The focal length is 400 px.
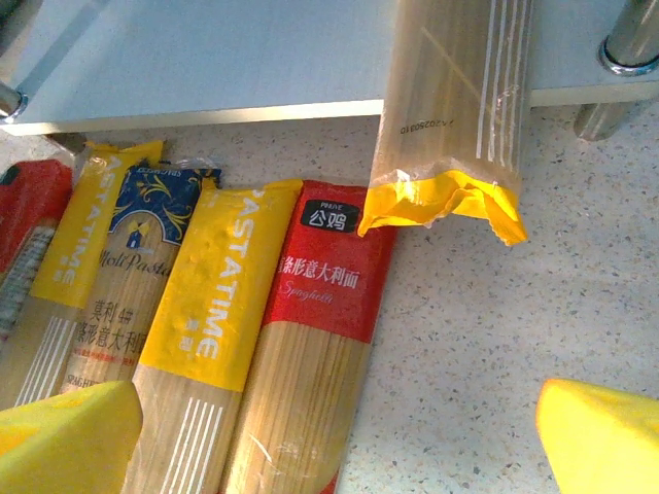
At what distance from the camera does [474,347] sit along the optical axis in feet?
0.826

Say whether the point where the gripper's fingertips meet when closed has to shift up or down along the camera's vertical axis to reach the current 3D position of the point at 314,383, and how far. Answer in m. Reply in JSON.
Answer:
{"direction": "down", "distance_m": 0.046}

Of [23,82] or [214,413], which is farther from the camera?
[23,82]

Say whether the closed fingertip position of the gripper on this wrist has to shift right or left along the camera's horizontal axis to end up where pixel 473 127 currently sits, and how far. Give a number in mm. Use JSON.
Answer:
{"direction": "right", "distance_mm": 66}

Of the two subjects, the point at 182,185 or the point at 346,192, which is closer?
the point at 346,192

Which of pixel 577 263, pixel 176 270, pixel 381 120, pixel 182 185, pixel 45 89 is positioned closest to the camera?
pixel 381 120

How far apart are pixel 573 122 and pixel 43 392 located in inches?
17.01

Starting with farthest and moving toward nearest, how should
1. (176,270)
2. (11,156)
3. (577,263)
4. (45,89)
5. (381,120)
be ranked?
(11,156), (45,89), (176,270), (577,263), (381,120)

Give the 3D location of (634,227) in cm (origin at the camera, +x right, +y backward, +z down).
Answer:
(18.7, -24.5, -1.4)

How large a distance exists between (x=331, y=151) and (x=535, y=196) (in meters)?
0.155

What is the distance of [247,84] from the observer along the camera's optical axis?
11.20 inches

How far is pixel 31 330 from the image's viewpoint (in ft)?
1.062

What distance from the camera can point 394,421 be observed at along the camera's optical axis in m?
0.252

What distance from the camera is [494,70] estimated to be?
201mm

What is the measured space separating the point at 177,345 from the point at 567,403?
9.96 inches

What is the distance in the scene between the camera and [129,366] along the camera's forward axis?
29.0 cm

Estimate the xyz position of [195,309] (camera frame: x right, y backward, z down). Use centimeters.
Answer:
(-9.6, -28.4, 4.1)

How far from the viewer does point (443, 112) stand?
19.8 centimetres

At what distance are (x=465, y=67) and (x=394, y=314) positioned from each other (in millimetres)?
155

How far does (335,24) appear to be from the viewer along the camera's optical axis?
0.278 metres

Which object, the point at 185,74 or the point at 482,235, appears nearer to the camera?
the point at 482,235

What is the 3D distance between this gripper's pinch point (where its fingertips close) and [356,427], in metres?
0.182

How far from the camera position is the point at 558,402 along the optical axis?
8.5 centimetres

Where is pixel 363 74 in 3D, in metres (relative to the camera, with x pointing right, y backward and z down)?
(0.021, -0.259, -0.114)

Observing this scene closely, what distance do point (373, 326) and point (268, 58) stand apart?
0.661 feet

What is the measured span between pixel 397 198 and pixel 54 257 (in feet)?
1.004

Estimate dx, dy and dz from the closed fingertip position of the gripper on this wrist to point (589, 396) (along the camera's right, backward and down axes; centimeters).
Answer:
(4.9, 1.5, -0.6)
